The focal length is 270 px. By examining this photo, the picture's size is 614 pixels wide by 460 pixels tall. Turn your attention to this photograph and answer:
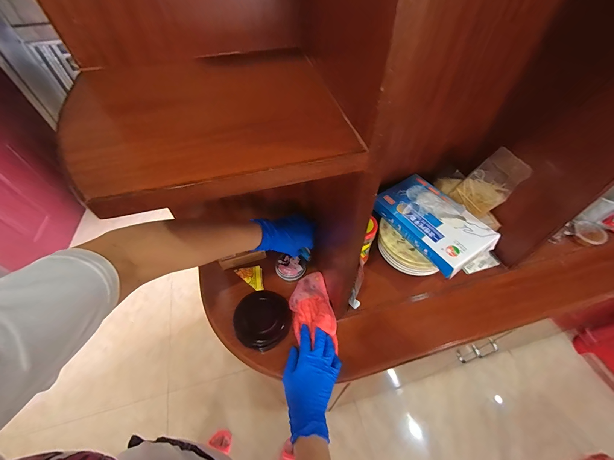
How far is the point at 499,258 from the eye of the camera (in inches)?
24.98

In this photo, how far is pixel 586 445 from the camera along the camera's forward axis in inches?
46.52

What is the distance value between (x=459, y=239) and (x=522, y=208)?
0.604 ft

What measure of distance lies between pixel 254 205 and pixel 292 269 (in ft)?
0.576

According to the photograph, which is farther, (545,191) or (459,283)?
(459,283)

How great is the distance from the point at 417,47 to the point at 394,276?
429 mm

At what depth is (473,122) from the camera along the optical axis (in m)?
0.545

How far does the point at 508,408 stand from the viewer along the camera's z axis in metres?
1.192

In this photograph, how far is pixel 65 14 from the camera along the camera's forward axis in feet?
0.929

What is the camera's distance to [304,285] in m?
0.587

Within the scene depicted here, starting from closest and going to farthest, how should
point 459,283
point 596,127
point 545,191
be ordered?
point 596,127, point 545,191, point 459,283

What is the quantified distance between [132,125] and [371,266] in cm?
51.8

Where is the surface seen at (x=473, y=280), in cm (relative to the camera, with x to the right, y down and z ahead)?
(37.2, 11.3, 61.4)

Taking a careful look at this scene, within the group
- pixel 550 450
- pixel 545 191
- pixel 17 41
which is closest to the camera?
pixel 545 191

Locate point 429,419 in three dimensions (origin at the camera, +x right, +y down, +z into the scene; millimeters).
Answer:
(520, 806, 1166)

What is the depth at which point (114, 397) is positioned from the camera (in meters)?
1.255

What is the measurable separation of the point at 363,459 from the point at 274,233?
1.094 meters

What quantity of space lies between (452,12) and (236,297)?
2.058 feet

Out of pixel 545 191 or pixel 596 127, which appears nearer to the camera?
pixel 596 127

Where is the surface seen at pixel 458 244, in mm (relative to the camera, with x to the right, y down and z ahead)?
(283, 26, 512)

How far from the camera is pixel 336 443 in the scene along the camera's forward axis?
108.8 centimetres

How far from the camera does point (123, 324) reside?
4.504ft

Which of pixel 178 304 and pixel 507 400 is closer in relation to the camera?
pixel 507 400
